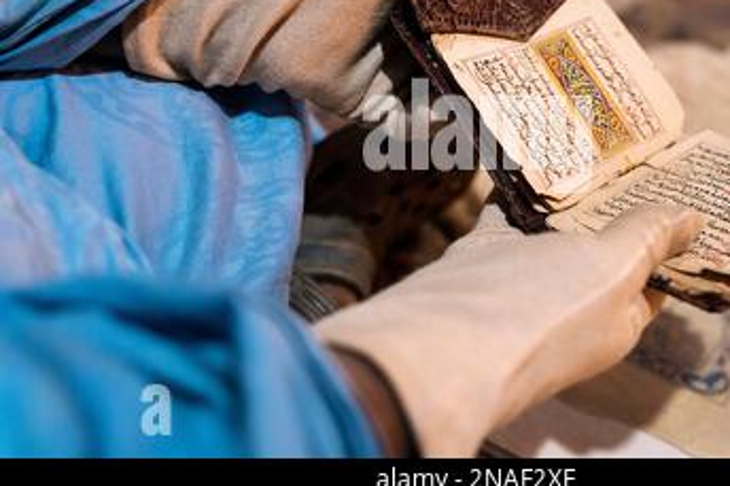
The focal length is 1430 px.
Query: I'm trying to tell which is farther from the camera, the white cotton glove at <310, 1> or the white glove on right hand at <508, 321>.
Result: white cotton glove
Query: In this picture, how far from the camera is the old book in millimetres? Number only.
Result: 622
